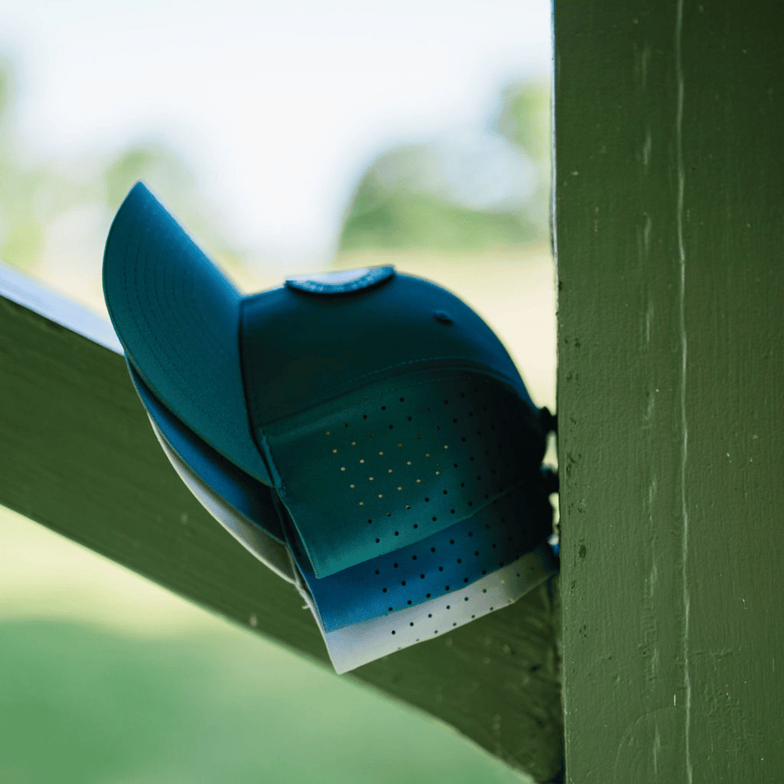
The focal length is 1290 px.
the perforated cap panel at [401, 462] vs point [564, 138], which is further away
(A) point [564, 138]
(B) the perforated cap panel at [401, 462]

B

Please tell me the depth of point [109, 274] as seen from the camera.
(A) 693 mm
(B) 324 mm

A

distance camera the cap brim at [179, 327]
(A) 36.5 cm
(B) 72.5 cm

B

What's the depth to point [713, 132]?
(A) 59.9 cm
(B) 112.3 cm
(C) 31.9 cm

A

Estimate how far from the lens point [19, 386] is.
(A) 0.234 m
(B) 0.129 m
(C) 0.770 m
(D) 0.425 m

C

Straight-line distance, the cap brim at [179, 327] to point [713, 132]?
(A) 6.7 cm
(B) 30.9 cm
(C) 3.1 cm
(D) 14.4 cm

B

